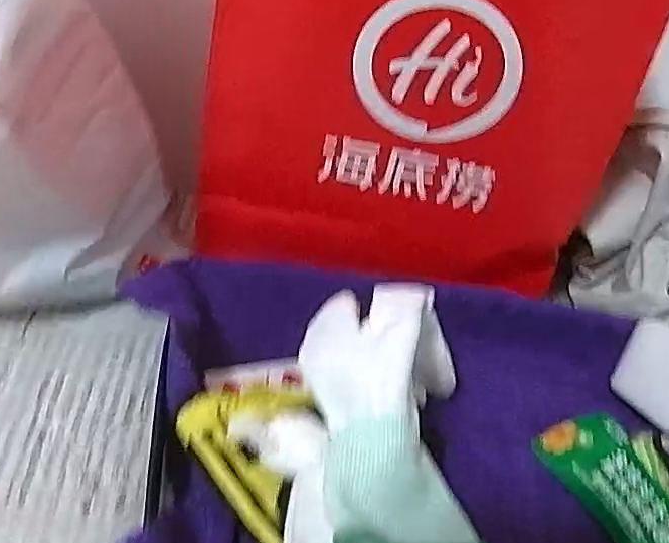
how far between the green snack packet near (645, 509) and the red paper bag near (424, 56)
No need to be exact. Say it as you would aloud.
Twenty-six centimetres
Camera-to-red paper bag near (424, 56) range? No need to be exact. Say it as you would aloud.
Thirty centimetres
Find the distance between the purple cloth near (534, 408) and the spot at pixel (470, 161). No need to be exact. Say it as you would aloud.
Fifteen centimetres
Is the green snack packet near (645, 509) nearer than 35 centimetres to the camera or not?
Yes
Camera-to-purple cloth near (534, 408) range? No need to be exact. Say it as you would aloud.
Thirty-four centimetres
How far off is the spot at pixel (152, 138) from whoever took this picture? No need to be exact. Say it as you would aloud.
Thirty-four centimetres
Which of these is closer to the viewer: the spot at pixel (167, 206) or the spot at pixel (468, 420)?
The spot at pixel (468, 420)
